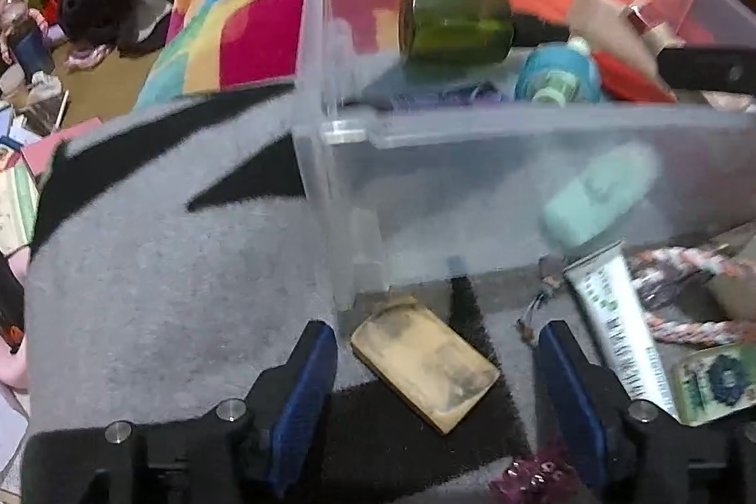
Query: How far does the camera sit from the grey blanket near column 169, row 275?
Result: 4.7 in
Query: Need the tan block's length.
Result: 1.6 in
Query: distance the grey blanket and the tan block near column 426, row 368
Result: 3.7 in
